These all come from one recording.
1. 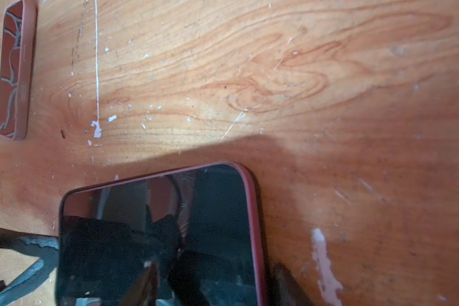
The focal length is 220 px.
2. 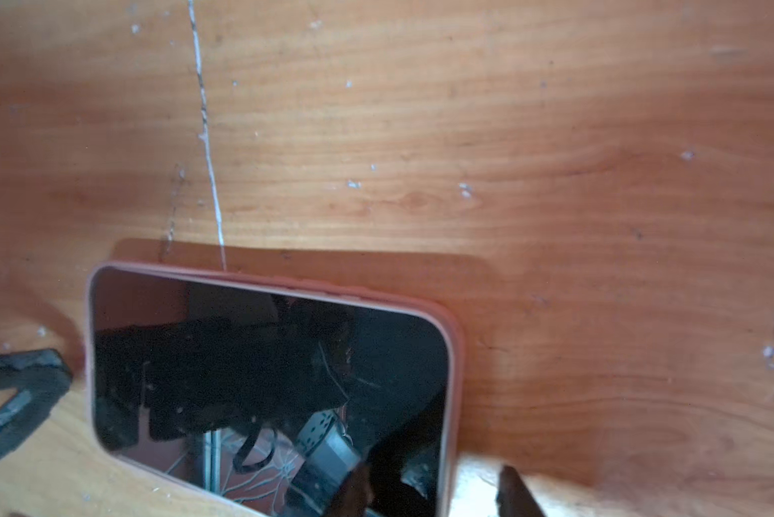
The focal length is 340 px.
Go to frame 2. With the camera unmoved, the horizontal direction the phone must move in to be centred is right.
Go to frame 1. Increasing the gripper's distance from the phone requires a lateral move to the right.
